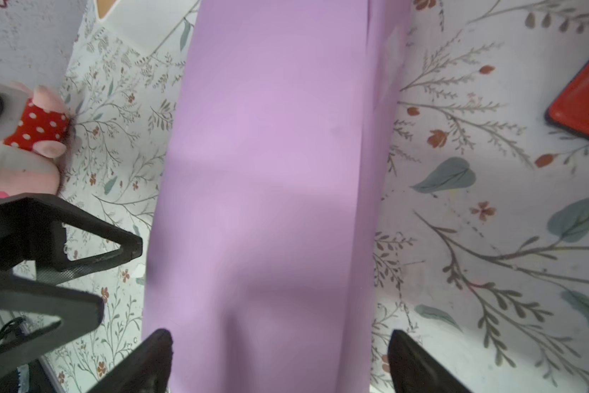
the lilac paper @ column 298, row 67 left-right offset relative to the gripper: Right by 0.7 centimeters
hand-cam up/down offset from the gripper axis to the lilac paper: Up by 9.3 centimeters
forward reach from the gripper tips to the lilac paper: 6.4 centimeters
